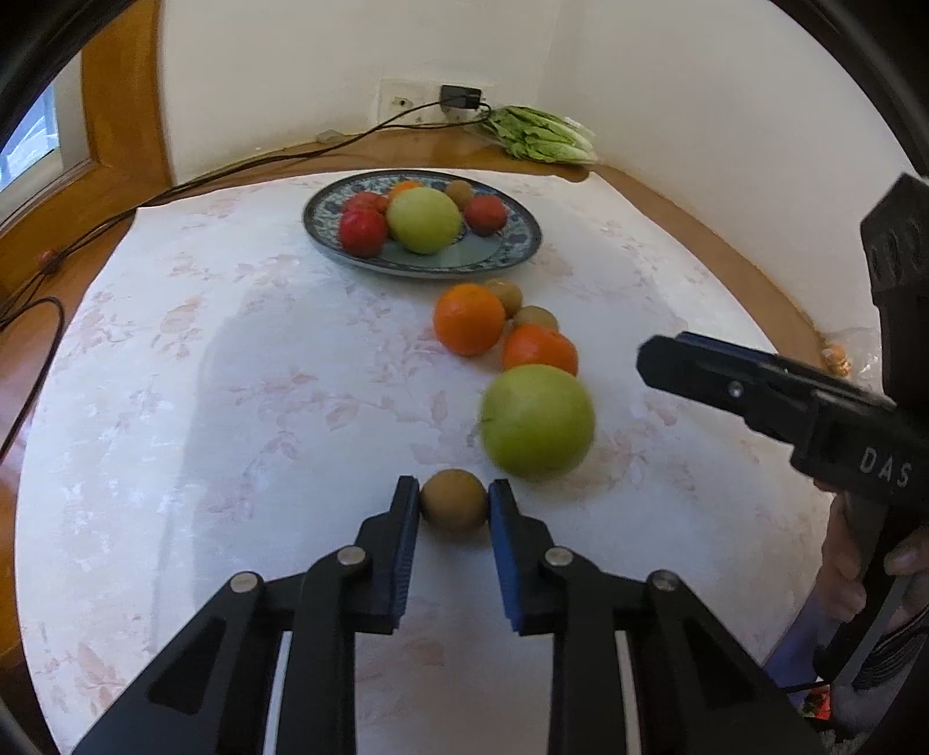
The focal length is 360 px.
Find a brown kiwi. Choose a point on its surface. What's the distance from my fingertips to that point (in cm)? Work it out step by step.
Where the fingertips would meet: at (449, 490), depth ~ 13.1 cm
Brown kiwi: at (454, 509), depth ~ 11.0 cm
Ahead = object depth - fingertip depth = 11.0 - 13.1 = -2.1 cm
Right of the fingertips ~ 0.2 cm
Down from the fingertips ~ 0.1 cm
Total distance = sqrt(ahead**2 + right**2 + down**2) = sqrt((-2.1)**2 + 0.2**2 + 0.1**2) = 2.1 cm
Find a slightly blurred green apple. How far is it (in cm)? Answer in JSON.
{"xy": [537, 421], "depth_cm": 11.5}
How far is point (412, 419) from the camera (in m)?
0.154
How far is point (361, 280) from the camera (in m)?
0.204
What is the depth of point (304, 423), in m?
0.144
